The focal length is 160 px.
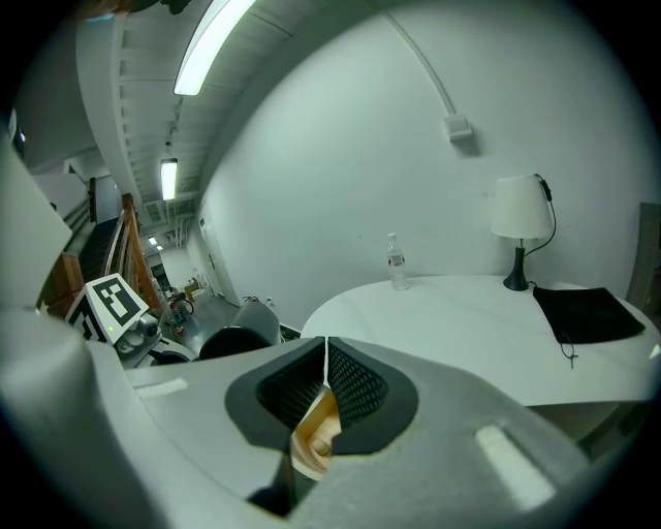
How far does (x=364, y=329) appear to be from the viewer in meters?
0.446

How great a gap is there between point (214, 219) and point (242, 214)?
1.079 metres

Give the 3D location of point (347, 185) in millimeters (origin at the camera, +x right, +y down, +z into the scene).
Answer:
(97, -384, 734)

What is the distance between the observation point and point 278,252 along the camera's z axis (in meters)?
1.287

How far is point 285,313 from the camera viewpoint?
5.189 ft

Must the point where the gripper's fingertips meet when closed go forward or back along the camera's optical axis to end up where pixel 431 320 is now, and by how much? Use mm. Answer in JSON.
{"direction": "forward", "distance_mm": 280}

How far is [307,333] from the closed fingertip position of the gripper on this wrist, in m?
0.431

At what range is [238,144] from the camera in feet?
3.896

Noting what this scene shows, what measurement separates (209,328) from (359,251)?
2955 mm

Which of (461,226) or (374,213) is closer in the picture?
(461,226)

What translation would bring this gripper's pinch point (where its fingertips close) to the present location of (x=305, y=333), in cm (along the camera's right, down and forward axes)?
(-6.9, 18.5, 38.8)

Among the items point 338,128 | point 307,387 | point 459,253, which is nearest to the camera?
point 307,387

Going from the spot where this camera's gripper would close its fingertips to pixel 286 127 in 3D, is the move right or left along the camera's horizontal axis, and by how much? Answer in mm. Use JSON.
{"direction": "left", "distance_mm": 262}

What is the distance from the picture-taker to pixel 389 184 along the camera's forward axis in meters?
0.615

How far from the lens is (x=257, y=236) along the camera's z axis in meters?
1.415

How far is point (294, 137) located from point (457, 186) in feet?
3.000

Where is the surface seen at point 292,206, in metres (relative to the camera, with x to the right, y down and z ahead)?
(-0.238, -0.379, 1.012)

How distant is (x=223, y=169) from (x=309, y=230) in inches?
59.83

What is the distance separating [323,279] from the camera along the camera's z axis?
105.7 centimetres

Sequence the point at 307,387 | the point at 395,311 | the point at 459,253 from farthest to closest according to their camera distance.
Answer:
the point at 459,253
the point at 395,311
the point at 307,387

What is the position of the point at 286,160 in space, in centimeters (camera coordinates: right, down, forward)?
(-27.3, -67.0, 91.1)

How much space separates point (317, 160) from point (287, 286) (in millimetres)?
1031

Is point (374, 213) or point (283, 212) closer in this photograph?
point (374, 213)

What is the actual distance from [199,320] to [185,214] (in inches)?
96.69

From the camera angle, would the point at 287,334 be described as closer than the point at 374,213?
No

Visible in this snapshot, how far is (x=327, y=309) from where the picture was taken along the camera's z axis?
61.5 cm

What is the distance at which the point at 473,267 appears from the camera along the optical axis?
1.657 ft
